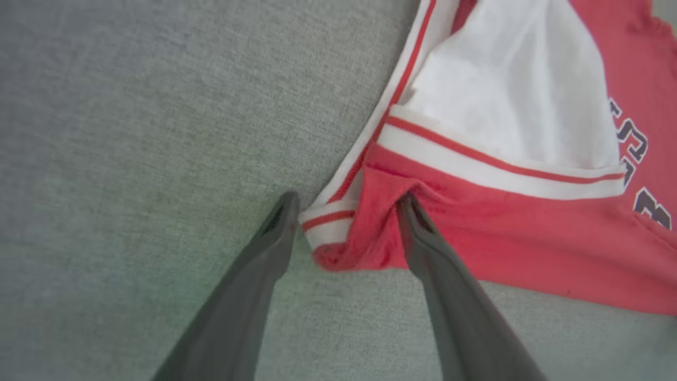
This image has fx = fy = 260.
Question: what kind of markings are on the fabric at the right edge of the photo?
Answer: dark lettering with white outlines

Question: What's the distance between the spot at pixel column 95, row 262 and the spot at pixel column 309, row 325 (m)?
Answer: around 0.089 m

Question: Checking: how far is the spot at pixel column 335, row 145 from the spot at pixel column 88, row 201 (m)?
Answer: around 0.089 m

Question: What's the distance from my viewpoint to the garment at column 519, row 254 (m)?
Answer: around 0.137 m

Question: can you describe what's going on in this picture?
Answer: two dark gripper fingers reach in from the bottom and are at the edge of a crumpled red and white piece of clothing. the fabric has striped trim and part of some lettering showing at the right. it's lying on a plain grey-green textured surface.

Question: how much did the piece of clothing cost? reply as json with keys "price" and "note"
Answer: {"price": null, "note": "can't tell the price from the photo"}

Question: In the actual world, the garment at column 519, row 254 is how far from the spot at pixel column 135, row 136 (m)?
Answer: around 0.183 m

